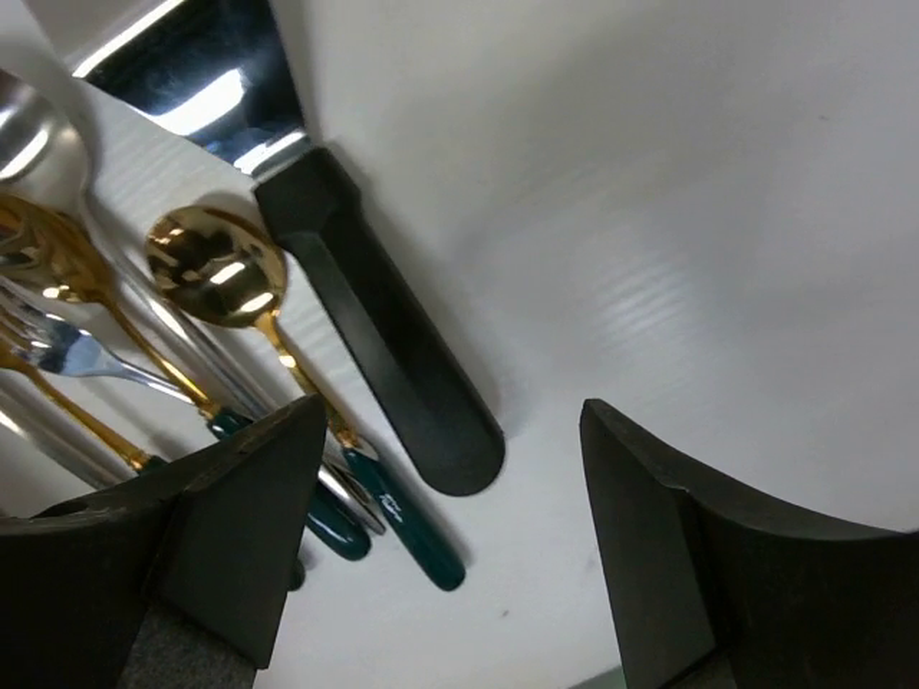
Query: From the tips of the fingers, how far forward along the approach axis is the silver fork seen at x=59, y=348?
Result: About 41 millimeters along the axis.
Query: Would you say the gold spoon seen at x=218, y=269 is less than 160 millimeters from the gripper's fingertips?
Result: yes
Query: To get my fingers lined up with the silver fork seen at x=59, y=348, which way and how far do I move sideways?
Result: It comes to 139 millimeters to the left.
Query: Can you tell me the distance from the gripper's fingers to the blade seen at x=198, y=65?
Result: The gap is 122 millimeters.
